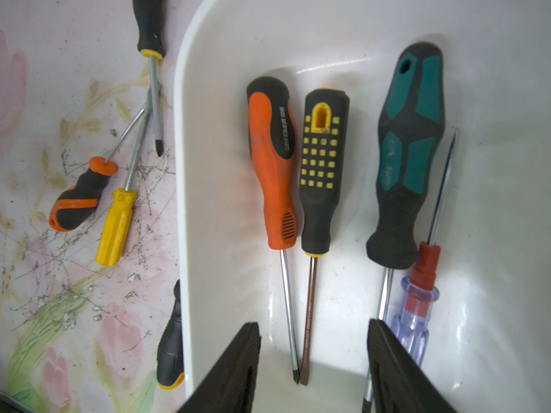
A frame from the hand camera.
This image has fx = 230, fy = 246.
Operator: If the green-and-black screwdriver at x=407, y=153 were moved halfway toward the orange-grip screwdriver at x=273, y=161, would it then be right of the orange-grip screwdriver at x=273, y=161 in the camera's view?
Robot: yes
Operator: Hand placement for shoving the green-and-black screwdriver at x=407, y=153 toward the gripper: left or right side of it, from the camera's view?
Robot: right
